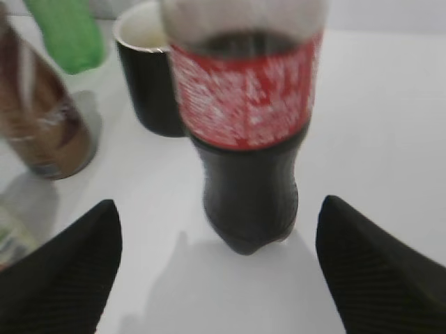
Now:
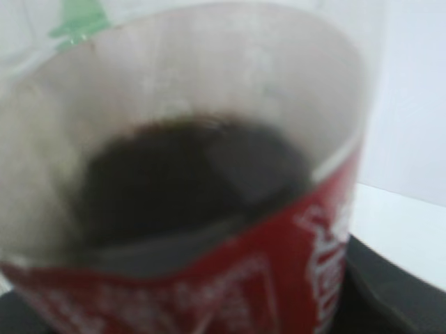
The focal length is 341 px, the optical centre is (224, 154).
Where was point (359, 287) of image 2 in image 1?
on the gripper
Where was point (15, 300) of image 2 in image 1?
on the gripper
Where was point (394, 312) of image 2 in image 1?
on the gripper
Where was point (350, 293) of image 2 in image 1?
on the gripper
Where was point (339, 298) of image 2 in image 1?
on the gripper
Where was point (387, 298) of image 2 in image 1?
on the gripper
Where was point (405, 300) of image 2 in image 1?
on the gripper
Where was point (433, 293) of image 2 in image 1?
on the gripper
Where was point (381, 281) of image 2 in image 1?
on the gripper
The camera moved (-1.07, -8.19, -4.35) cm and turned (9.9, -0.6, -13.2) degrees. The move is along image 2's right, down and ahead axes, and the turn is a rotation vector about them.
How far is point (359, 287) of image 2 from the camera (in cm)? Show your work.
Same point in image 1: it moves with the camera, so can't triangulate
Estimated depth ~ 6.9 cm
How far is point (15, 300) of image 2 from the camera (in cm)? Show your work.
Same point in image 1: it moves with the camera, so can't triangulate
Estimated depth ~ 6.5 cm
